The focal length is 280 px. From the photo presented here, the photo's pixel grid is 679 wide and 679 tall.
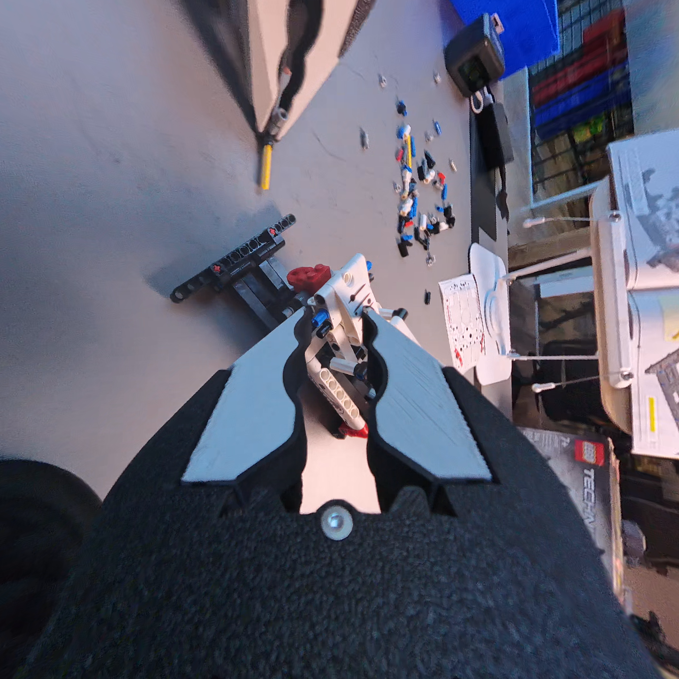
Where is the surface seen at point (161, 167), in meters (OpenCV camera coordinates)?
(-0.100, -0.096, 0.160)

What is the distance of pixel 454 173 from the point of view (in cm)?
42.6

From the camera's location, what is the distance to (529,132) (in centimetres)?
369.9

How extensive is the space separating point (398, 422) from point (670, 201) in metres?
0.485

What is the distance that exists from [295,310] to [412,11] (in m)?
0.470

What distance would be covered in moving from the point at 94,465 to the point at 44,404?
0.035 m

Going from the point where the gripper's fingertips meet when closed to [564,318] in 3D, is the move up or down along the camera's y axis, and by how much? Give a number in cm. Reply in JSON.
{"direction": "up", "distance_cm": 23.0}

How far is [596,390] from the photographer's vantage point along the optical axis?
1823mm

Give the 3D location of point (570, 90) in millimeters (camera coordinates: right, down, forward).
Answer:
(2898, -3134, 3578)

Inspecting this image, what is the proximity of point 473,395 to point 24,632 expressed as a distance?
17.9 cm

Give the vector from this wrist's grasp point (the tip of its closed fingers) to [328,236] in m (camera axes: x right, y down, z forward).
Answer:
(-0.010, -0.074, 0.092)

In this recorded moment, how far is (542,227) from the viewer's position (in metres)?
3.833

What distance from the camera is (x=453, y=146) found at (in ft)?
1.407

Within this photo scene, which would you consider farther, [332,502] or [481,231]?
[481,231]

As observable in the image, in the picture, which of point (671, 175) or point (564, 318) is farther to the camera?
point (564, 318)

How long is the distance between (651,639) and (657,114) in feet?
14.938

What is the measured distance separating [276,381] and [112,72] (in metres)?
0.189

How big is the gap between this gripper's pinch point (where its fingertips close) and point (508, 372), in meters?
0.501

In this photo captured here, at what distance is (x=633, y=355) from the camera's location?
331 millimetres

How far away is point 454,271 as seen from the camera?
16.17 inches

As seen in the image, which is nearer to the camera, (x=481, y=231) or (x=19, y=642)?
(x=19, y=642)

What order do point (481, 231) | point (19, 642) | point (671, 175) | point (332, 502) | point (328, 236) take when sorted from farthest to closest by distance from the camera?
point (481, 231) > point (671, 175) > point (328, 236) > point (332, 502) > point (19, 642)

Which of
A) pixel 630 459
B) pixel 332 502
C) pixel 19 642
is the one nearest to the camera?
pixel 19 642

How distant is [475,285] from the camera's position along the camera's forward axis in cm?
43.8

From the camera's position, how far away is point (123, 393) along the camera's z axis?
0.469 feet

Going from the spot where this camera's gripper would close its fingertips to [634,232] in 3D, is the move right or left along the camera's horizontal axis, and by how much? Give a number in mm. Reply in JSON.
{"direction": "right", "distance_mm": 351}

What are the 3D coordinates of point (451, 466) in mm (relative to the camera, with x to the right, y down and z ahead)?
(26, 29, 65)
